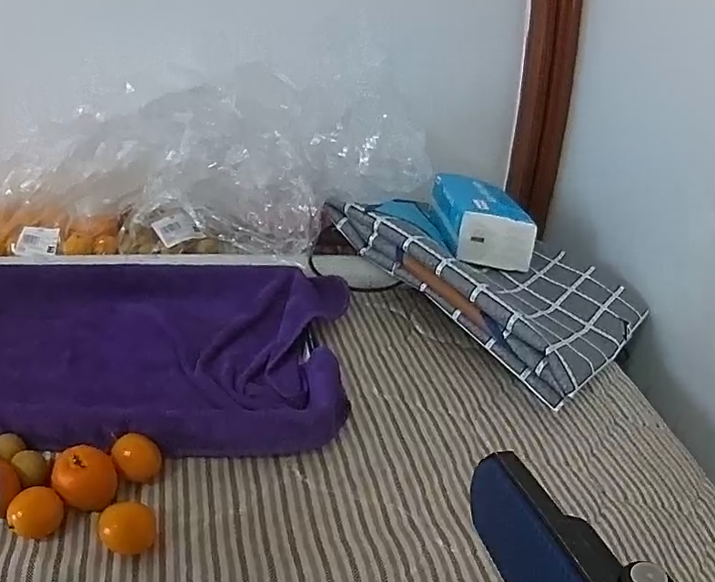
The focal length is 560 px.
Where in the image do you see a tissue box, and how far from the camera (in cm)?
(488, 222), 57.5 cm

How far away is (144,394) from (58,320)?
5.42 inches

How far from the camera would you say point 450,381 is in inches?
18.81

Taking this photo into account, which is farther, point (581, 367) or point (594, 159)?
point (594, 159)

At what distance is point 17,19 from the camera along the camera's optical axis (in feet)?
1.66

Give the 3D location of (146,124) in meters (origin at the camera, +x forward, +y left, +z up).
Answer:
(0.591, 0.236, 0.193)

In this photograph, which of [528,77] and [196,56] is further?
[528,77]

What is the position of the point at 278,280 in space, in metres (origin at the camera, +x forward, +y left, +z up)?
(0.525, 0.074, 0.010)

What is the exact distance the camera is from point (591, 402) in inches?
18.87

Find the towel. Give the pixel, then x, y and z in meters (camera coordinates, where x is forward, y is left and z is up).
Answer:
(115, 365), at (0.424, 0.195, -0.062)

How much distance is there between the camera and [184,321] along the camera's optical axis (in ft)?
1.59

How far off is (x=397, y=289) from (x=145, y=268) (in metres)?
0.26

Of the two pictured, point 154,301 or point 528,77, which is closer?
point 154,301

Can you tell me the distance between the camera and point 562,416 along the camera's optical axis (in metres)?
0.46

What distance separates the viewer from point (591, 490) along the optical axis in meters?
0.39

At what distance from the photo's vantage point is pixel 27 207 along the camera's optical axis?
0.57 meters

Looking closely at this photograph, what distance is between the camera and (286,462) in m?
0.38

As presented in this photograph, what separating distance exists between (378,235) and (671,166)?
34.7 centimetres

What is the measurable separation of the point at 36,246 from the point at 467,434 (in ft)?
1.56
